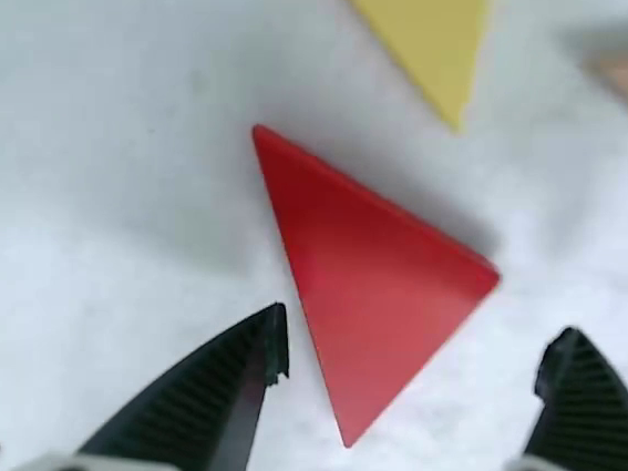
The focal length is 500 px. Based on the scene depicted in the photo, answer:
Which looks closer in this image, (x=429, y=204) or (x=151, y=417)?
(x=151, y=417)

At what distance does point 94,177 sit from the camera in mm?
122

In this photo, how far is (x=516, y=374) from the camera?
14.6 cm

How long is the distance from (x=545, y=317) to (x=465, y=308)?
2.7cm

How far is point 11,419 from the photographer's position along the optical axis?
0.518 ft

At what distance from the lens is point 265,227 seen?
127 millimetres

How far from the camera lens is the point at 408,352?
133mm

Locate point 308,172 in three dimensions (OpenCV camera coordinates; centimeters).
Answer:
(-0.1, -1.5, 11.5)

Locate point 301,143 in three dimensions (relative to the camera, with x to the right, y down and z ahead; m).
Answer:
(-0.003, -0.021, 0.117)

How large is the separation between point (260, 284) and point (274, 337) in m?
0.019

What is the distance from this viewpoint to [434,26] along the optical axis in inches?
4.05

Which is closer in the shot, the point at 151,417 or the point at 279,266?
the point at 151,417

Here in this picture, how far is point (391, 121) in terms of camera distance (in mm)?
115

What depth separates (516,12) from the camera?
104 mm

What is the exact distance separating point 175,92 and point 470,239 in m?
0.079

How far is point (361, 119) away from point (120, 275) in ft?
0.249

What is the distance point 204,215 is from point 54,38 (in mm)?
50

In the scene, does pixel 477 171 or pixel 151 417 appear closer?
pixel 151 417

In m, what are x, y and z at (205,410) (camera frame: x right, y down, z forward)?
(-0.020, 0.032, 0.092)

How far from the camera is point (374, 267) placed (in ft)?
0.401

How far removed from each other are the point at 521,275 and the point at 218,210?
8.0cm
